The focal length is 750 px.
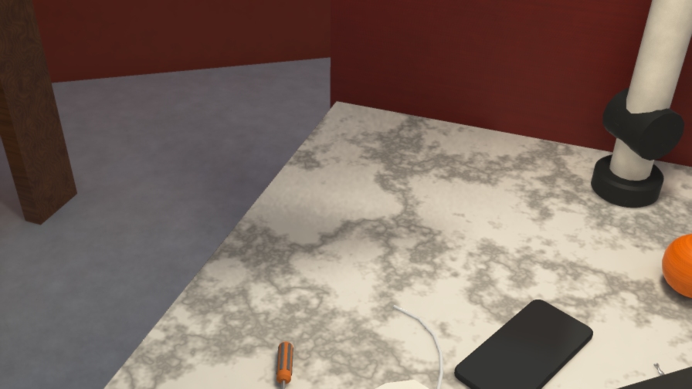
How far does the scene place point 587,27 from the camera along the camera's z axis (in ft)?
3.486

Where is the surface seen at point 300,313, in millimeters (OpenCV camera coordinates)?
(-52, 136, 855)

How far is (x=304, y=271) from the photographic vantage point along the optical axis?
0.915 meters

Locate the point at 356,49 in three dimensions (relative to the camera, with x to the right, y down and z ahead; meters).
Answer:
(0.017, -0.235, 1.210)

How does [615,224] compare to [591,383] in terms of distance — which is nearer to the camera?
[591,383]

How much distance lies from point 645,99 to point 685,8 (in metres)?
0.125

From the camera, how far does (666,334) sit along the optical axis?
835 mm

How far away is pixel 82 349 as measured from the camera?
1.771 meters

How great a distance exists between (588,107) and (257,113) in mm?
1741

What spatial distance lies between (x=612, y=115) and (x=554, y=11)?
175 mm

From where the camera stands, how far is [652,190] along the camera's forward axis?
3.333 feet

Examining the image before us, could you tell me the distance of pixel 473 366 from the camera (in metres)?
0.782

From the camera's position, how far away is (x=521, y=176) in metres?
1.093

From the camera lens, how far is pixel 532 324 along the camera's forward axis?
0.833m

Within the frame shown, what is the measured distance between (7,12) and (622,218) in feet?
5.129

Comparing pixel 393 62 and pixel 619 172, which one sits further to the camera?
pixel 393 62

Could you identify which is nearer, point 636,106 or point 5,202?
point 636,106
